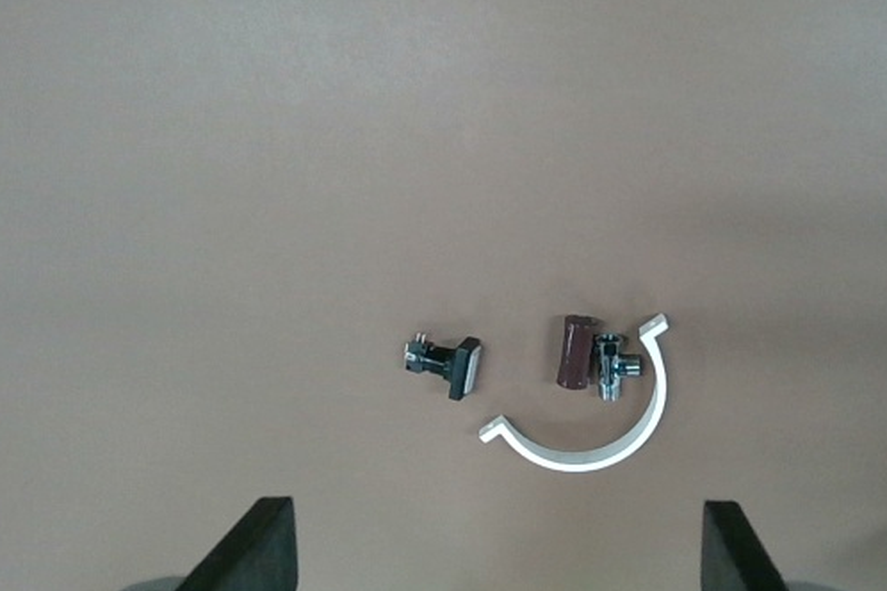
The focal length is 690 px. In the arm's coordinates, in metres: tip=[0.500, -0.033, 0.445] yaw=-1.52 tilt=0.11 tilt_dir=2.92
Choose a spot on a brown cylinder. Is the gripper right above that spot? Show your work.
Brown cylinder: pixel (577, 324)
Spot straight below the gripper: (545, 247)
Offset right in the image ≈ 0.028 m
Offset up in the image ≈ -0.065 m
Image right, in the arm's axes = (cos(yaw), sin(yaw)) = (cos(-1.52), sin(-1.52)) = (0.051, -0.999)
Image up, in the arm's axes = (-sin(yaw), cos(yaw)) = (0.999, 0.051)
Move = offset right × image right + offset up × image up = 0.028 × (0.051, -0.999) + (-0.065) × (0.999, 0.051) = (-0.064, -0.031) m
Goal = tip + move = (0.500, -0.033) + (-0.064, -0.031) = (0.436, -0.064) m
Length of the move = √((-0.064)² + (-0.031)²) = 0.071 m
Lined up (within 0.02 m)? 0.071 ≥ 0.02, so no
